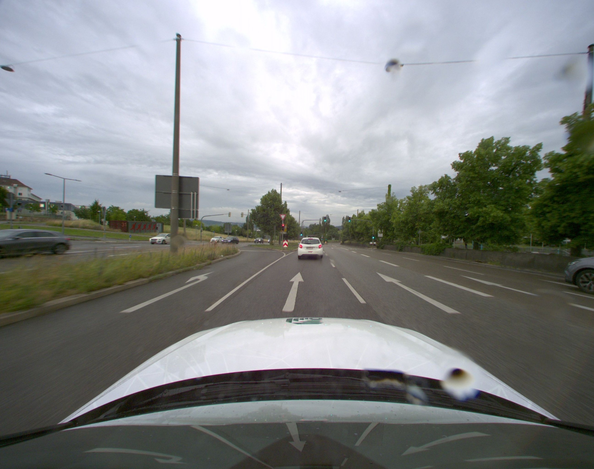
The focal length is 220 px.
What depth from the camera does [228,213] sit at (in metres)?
48.1

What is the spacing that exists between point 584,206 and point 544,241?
10.8ft

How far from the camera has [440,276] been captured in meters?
8.52

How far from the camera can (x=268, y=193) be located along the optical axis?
38.5 m

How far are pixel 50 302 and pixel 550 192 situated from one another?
17.9m

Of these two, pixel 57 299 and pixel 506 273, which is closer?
pixel 57 299

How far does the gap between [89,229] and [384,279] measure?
205ft

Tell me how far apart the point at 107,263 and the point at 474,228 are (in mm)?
22341

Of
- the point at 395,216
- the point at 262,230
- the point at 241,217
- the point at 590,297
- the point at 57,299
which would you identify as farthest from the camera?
the point at 241,217

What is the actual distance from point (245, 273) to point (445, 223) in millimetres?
18007

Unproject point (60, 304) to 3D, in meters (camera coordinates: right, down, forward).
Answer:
(-5.13, 1.51, 4.75)

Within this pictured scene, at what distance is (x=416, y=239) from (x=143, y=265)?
1044 inches

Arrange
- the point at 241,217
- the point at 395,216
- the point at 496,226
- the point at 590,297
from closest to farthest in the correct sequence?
1. the point at 590,297
2. the point at 496,226
3. the point at 395,216
4. the point at 241,217

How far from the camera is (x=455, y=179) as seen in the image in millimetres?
18685

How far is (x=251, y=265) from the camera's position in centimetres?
1147

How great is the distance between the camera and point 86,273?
6387 millimetres

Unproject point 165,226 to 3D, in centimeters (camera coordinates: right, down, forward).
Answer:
(-4714, -221, 7696)

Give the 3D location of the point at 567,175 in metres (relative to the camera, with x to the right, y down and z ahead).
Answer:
(10.81, -2.29, 9.03)

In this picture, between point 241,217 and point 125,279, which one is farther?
point 241,217

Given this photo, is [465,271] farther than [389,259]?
No

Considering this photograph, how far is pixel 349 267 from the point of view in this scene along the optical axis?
10.9m

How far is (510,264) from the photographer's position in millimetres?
12949

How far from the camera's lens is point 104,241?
30712 mm
